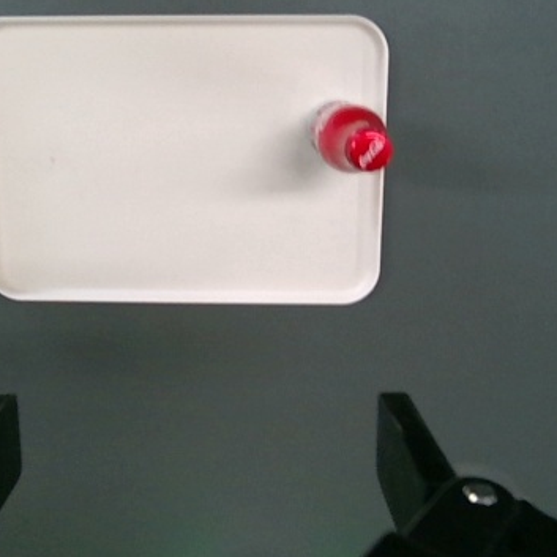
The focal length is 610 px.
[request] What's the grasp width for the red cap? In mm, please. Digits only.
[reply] 30
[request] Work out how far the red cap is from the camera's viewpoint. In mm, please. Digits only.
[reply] 387
